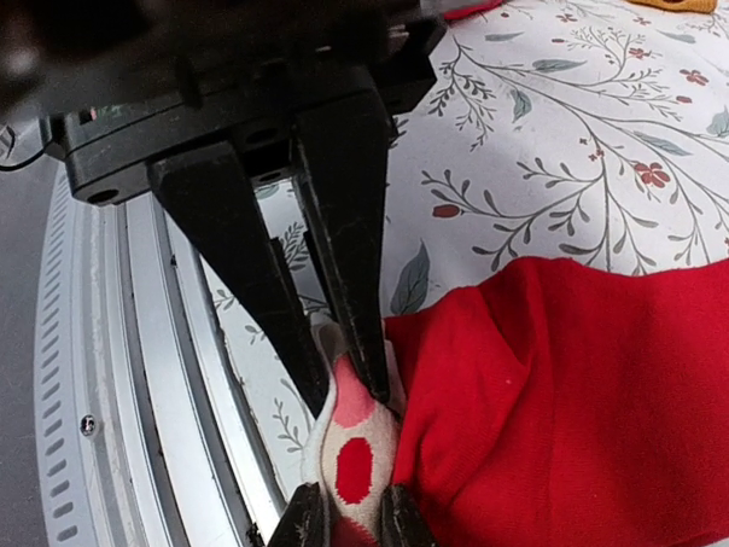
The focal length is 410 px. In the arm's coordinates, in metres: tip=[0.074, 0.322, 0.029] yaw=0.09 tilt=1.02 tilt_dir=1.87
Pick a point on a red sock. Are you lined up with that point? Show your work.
Red sock: pixel (564, 446)
Spot straight below the gripper: (375, 499)
Gap right in the picture ≈ 0.055 m
Gap up in the picture ≈ 0.007 m
Picture right, in the arm's axes = (cos(yaw), sin(yaw)) = (cos(0.09), sin(0.09)) = (0.996, 0.090)
Picture up, in the arm's axes = (-sin(yaw), cos(yaw)) = (-0.090, 0.996)
Move = gap right × picture right + gap up × picture up = 0.055 × (0.996, 0.090) + 0.007 × (-0.090, 0.996) = (0.054, 0.012) m
Target = tip + move = (0.074, 0.322) + (0.054, 0.012) = (0.128, 0.334) m
Length of the move = √(0.054² + 0.012²) = 0.055 m
Lined up (within 0.02 m)? 0.055 ≥ 0.02, so no
